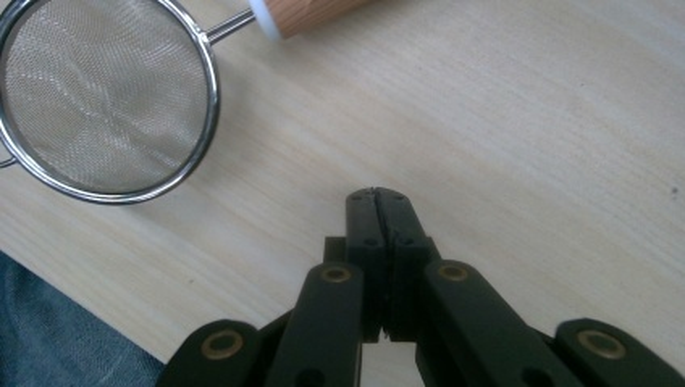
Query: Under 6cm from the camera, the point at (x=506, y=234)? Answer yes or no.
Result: no
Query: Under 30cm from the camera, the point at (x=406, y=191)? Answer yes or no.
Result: yes
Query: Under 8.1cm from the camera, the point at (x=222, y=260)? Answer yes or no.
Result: no
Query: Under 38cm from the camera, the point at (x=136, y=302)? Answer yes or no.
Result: yes
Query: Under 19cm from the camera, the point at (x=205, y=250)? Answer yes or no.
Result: yes
